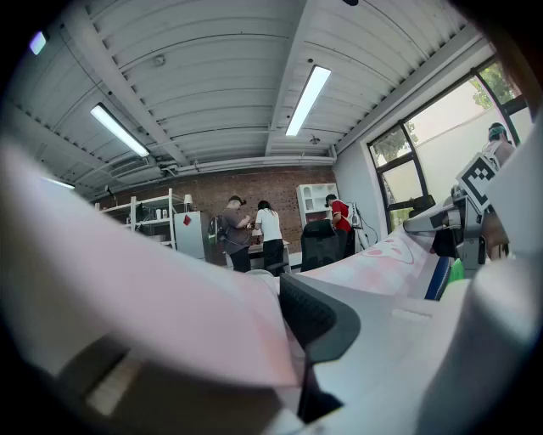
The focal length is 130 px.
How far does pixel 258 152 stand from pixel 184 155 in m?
1.667

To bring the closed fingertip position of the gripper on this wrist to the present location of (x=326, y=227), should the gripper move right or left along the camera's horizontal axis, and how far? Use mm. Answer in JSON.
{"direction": "right", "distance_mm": 509}

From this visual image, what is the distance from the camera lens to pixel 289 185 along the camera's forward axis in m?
2.996

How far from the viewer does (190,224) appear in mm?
1989

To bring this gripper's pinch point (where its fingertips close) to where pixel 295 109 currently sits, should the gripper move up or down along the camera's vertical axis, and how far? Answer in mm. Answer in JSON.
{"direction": "up", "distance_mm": 1369}

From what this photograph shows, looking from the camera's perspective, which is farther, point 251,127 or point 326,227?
point 251,127

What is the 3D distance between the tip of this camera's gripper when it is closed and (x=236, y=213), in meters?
1.701

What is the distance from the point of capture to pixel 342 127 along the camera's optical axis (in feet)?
6.963

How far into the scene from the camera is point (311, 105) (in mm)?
1281

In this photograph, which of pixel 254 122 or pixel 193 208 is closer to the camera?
pixel 254 122

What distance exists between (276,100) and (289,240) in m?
2.593

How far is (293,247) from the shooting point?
2863mm

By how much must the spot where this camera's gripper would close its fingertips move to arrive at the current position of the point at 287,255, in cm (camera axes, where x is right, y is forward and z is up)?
(26.7, 219.9, -73.1)

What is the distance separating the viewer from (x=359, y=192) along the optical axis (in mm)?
2551

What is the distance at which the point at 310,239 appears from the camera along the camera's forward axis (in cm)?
133.8

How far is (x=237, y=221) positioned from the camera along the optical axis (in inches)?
66.39

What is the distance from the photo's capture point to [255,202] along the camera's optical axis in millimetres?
2817

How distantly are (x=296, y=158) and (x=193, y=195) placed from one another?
2426 millimetres

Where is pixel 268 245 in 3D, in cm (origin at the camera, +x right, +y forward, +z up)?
(-5.4, 176.8, -44.9)

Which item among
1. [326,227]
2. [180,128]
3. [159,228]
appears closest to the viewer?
[326,227]

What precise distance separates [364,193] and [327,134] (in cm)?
148.4

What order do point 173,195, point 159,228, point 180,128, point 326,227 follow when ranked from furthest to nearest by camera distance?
point 159,228, point 173,195, point 180,128, point 326,227

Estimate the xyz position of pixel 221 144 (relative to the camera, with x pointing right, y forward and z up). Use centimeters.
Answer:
(-103.2, 230.3, 139.0)

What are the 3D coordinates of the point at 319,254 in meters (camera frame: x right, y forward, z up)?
(0.474, 1.220, -0.417)

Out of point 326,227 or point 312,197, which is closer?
point 326,227

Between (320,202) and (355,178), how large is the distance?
98.9 centimetres

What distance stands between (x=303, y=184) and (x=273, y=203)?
2.579 ft
